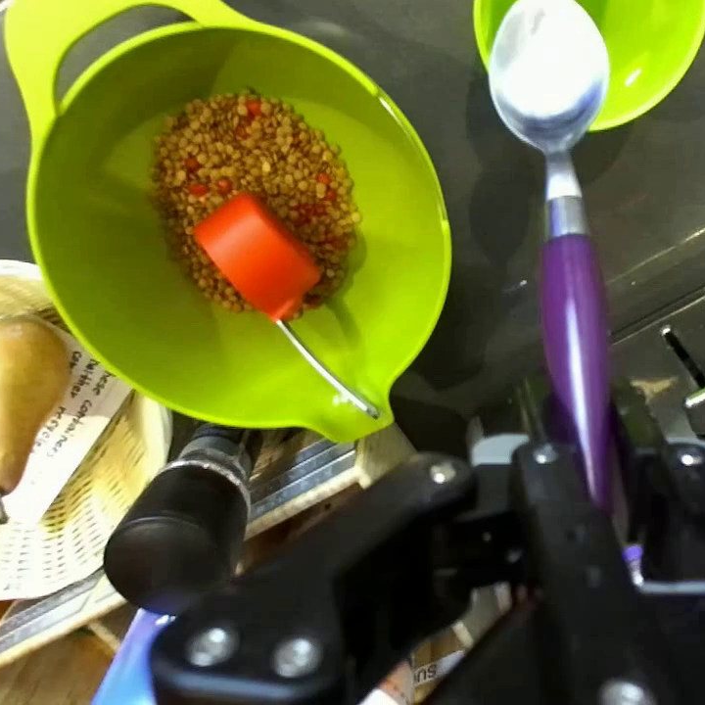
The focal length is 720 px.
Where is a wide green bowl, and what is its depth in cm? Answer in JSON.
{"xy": [112, 303], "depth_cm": 35.5}
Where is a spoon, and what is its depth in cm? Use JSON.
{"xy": [576, 303], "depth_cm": 16.7}
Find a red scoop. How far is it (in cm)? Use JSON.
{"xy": [254, 250], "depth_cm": 34.4}
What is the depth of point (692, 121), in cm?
38.4
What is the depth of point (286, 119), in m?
0.367
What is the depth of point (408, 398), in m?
0.452
